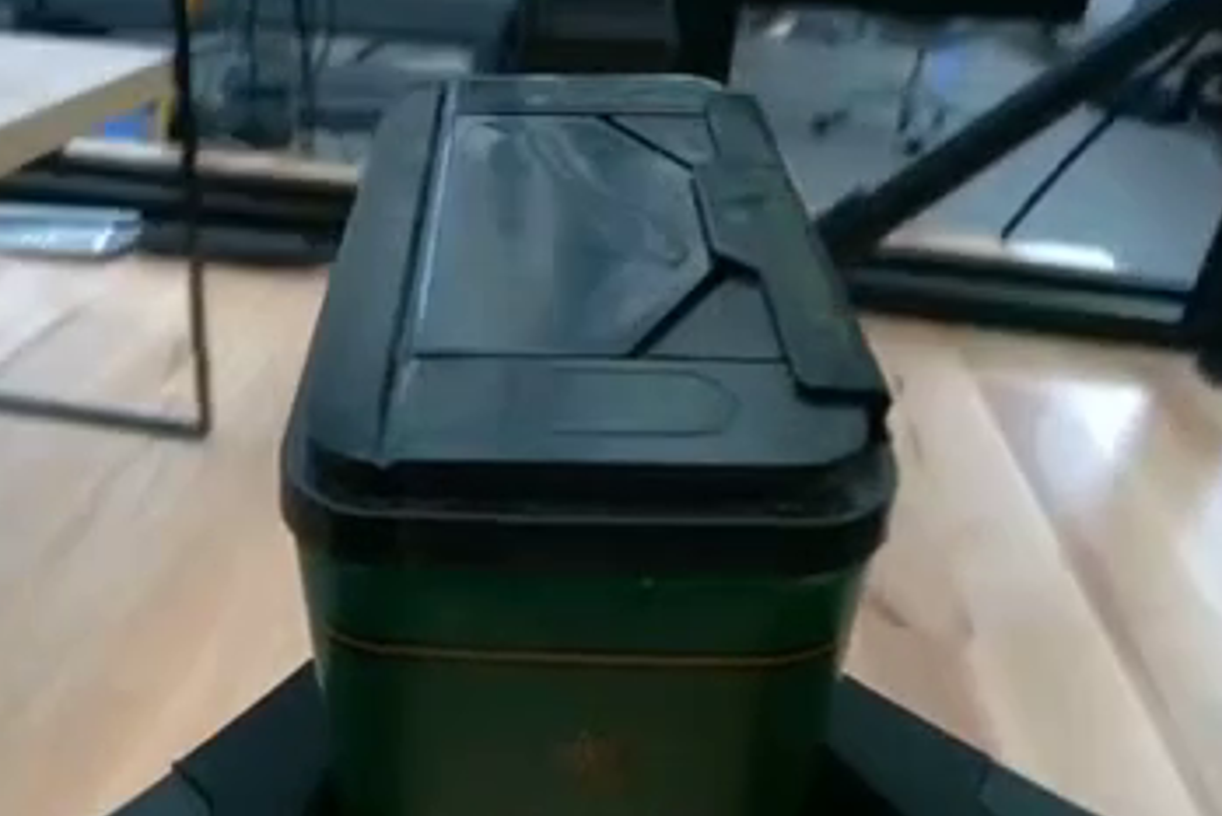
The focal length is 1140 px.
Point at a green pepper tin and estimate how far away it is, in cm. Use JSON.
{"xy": [589, 544], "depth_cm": 5.7}
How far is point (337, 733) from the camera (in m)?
0.068
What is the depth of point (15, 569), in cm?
37.4
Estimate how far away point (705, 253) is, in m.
0.070
